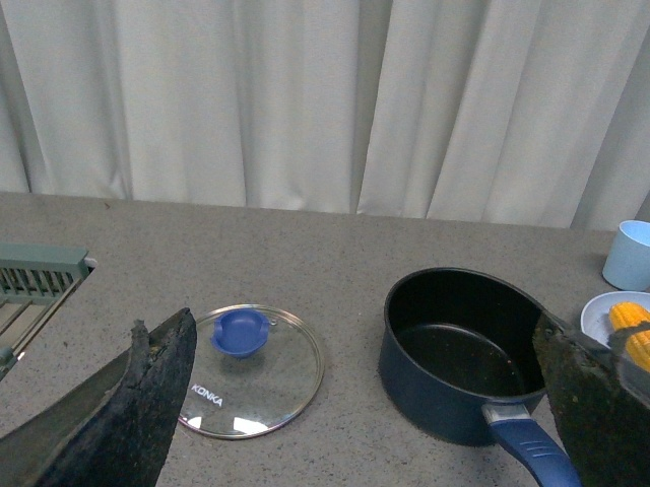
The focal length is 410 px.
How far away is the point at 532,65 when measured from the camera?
58.7 centimetres

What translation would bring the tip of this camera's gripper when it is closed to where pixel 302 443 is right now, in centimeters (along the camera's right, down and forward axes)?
(-3.0, 15.6, 26.0)

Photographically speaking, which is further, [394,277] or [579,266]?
[579,266]

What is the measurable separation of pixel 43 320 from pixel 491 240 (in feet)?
2.15

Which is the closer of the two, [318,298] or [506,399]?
[506,399]

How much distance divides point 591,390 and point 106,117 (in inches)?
29.45

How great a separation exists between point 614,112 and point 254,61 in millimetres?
564

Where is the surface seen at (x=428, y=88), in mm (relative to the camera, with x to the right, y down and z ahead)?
(156, -243, 608)

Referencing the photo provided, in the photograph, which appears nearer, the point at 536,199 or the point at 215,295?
the point at 215,295

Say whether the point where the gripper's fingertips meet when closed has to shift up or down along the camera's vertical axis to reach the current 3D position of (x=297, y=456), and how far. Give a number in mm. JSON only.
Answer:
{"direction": "down", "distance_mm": 162}

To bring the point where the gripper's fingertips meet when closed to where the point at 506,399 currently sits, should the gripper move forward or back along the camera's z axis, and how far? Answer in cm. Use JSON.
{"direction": "forward", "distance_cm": 21.2}

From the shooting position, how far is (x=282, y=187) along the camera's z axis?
70.3 centimetres

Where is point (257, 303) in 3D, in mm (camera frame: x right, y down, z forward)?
(-85, 68, 515)

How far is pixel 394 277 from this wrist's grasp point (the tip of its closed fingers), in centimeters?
48.3

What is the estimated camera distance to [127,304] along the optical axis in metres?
0.50

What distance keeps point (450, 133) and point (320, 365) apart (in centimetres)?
42.8

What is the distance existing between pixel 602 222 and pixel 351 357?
22.86 inches

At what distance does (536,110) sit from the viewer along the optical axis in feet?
2.03

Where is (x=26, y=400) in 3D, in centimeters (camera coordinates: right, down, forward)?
(-28.6, 14.4, 38.5)

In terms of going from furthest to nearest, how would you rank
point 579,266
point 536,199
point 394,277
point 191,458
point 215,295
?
1. point 536,199
2. point 579,266
3. point 394,277
4. point 215,295
5. point 191,458

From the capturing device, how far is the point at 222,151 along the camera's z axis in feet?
2.17

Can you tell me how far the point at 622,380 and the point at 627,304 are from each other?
52.7cm

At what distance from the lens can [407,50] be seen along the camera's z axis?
0.56 meters

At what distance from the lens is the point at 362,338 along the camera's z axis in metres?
0.47

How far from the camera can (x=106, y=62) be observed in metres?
0.61

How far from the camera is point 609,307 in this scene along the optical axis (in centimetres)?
52.4

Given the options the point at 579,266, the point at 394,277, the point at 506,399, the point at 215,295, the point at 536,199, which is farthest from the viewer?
the point at 536,199
